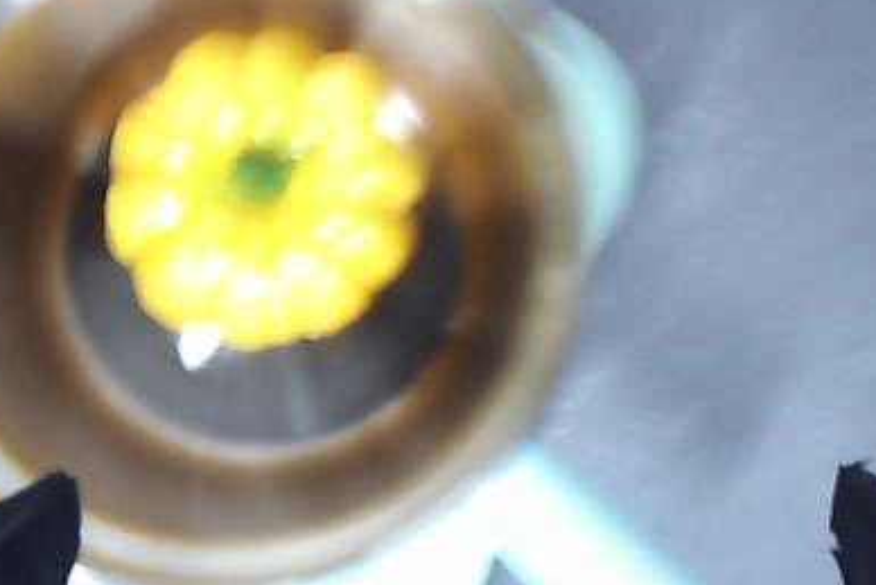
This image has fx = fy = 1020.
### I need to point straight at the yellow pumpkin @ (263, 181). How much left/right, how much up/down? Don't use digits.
left by forty-seven millimetres / up by zero millimetres

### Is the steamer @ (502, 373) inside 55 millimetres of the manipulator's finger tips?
nope

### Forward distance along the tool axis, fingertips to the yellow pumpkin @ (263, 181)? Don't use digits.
one hundred thirty-three millimetres

